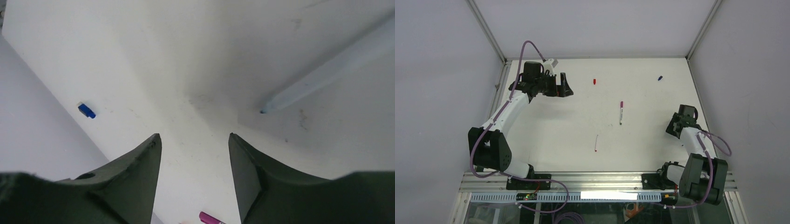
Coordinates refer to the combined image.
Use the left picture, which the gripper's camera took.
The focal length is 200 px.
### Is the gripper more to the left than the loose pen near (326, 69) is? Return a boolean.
True

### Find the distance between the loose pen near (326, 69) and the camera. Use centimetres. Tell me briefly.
The camera sees the loose pen near (326, 69) at a depth of 10.2 centimetres.

